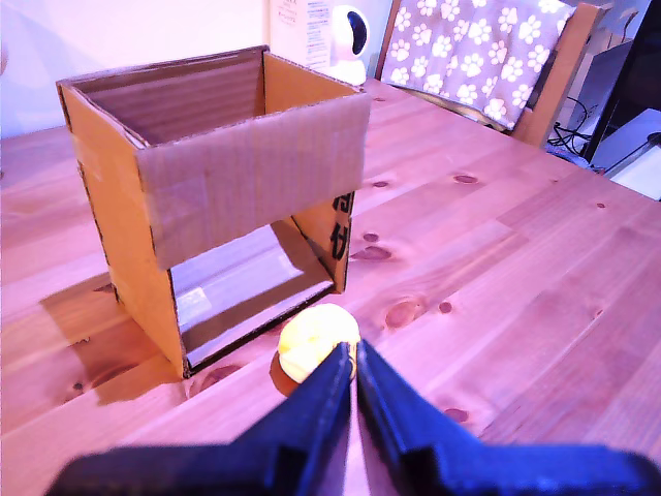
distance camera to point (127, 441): 28.5 centimeters
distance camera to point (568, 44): 63.0 centimeters
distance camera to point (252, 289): 35.9 centimeters
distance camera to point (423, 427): 8.2 centimeters
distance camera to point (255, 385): 32.2 centimeters
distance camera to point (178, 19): 63.5 centimeters
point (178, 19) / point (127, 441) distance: 56.2 centimeters
